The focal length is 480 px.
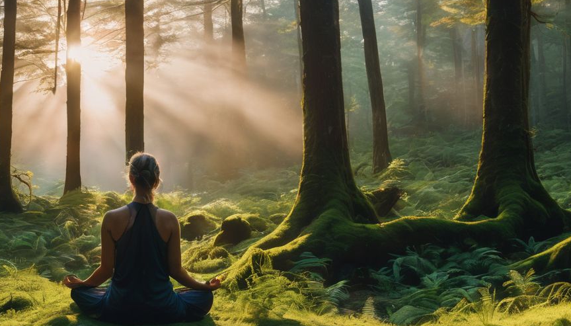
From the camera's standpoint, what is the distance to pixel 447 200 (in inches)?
454

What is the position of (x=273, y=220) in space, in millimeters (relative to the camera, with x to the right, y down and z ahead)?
(-240, 1115, 9419)

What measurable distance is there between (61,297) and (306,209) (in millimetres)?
3425

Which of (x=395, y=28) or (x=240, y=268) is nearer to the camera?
(x=240, y=268)

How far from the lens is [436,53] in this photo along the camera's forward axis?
146 feet

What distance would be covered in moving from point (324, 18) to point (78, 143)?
417 inches

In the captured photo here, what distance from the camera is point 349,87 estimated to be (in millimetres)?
46587

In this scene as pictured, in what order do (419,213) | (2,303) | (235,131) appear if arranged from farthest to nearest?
1. (235,131)
2. (419,213)
3. (2,303)

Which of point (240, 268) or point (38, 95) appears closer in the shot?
point (240, 268)

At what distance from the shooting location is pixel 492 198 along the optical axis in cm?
789

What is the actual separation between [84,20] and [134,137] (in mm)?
10200

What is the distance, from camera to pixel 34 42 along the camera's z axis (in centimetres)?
1807

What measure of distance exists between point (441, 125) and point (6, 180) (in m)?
29.3

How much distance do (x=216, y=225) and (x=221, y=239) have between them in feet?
9.19

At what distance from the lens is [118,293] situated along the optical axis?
348 cm

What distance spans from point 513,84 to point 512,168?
1418 mm

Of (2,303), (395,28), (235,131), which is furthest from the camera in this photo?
(395,28)

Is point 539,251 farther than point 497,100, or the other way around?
point 497,100

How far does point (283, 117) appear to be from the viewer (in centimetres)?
3593

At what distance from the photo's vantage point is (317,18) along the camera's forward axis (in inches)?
290

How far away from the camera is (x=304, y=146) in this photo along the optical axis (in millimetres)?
7655

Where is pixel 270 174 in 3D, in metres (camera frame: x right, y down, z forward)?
(-0.77, 0.60, 24.78)

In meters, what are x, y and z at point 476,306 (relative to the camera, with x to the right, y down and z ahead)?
(1.72, 1.29, 4.41)
